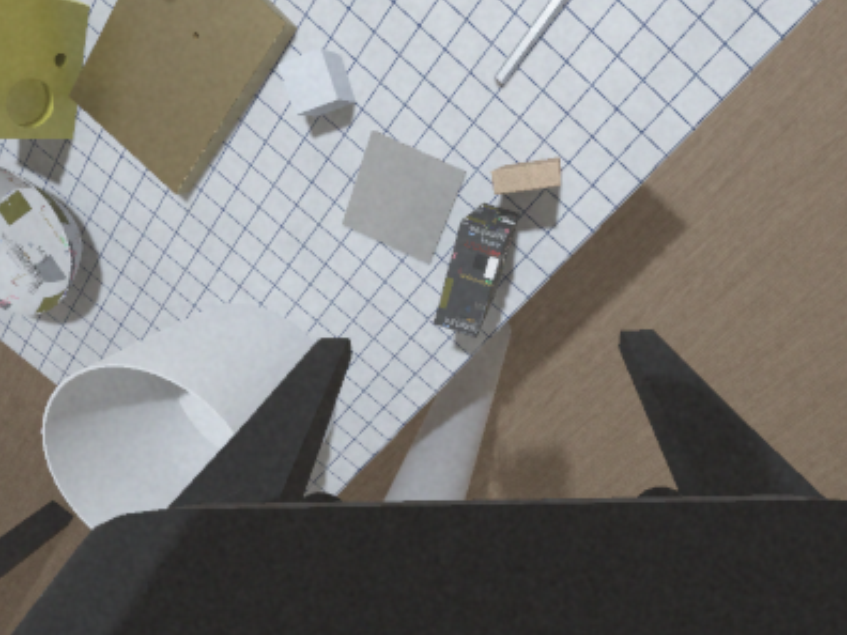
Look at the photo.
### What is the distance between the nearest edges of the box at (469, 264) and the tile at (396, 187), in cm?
2.2 cm

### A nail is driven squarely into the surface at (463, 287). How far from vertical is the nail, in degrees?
0°

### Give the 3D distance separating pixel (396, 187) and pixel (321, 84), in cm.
9.1 cm

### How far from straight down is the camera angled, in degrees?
24°

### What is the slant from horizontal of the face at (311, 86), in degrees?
0°

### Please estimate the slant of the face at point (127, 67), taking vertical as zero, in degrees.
90°

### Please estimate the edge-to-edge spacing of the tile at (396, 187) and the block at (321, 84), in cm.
2.4 cm

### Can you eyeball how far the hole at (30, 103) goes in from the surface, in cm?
0.7 cm

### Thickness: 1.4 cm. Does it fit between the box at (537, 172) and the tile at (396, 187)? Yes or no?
Yes

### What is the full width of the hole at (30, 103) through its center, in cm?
4.0 cm

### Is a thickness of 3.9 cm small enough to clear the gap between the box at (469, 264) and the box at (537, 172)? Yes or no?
No

